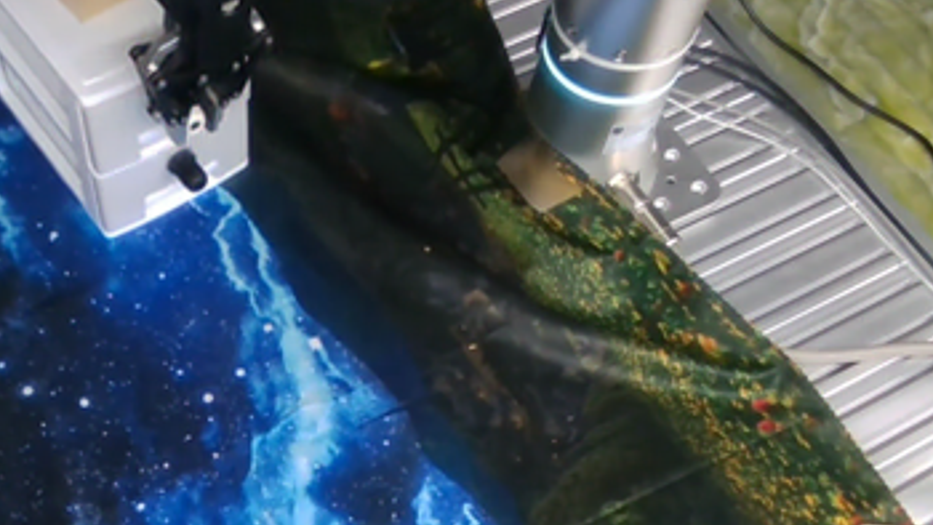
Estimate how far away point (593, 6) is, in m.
1.009
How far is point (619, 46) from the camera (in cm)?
102.5
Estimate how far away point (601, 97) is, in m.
1.079
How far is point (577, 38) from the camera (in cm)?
104.6
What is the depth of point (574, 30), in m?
1.043
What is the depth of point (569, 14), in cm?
104.1
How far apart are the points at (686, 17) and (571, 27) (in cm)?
9.4
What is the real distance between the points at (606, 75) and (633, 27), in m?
0.059
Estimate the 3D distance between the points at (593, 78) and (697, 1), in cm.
10.8
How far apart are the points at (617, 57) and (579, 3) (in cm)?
5.5
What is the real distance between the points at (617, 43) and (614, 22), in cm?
2.2
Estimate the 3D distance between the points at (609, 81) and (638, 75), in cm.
2.5
